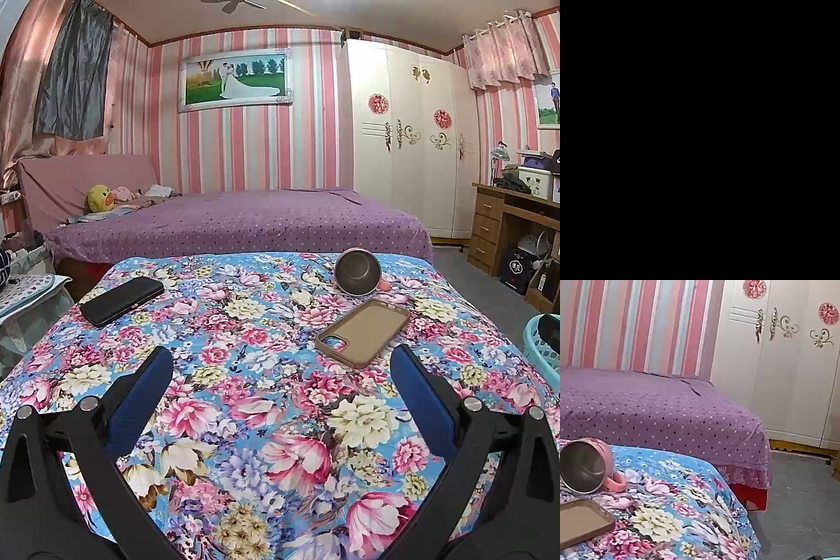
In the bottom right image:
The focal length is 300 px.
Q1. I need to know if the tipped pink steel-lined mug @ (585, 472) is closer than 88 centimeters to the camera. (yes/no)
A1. Yes

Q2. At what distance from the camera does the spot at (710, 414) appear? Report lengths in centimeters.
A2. 116.4

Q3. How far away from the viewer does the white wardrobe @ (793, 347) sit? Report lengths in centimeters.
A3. 255.2

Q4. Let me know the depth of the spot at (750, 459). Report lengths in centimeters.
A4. 116.1

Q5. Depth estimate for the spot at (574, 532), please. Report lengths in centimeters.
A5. 29.8

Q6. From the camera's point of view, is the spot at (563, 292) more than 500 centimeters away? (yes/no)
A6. No

